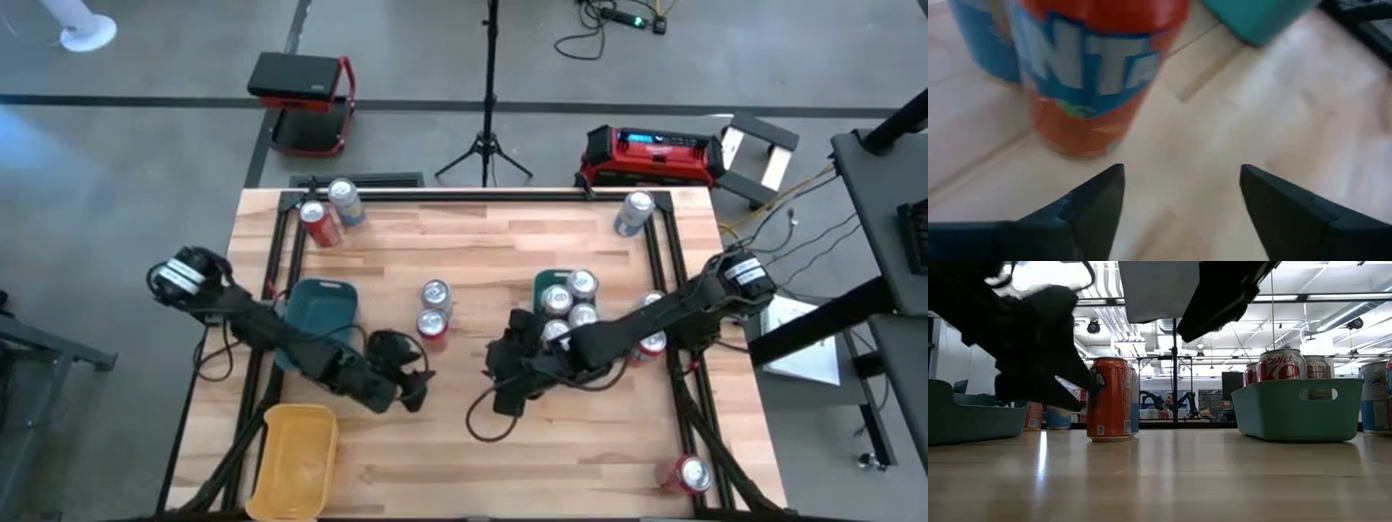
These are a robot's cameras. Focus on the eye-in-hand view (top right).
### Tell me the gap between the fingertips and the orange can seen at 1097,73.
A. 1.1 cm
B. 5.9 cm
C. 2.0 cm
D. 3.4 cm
B. 5.9 cm

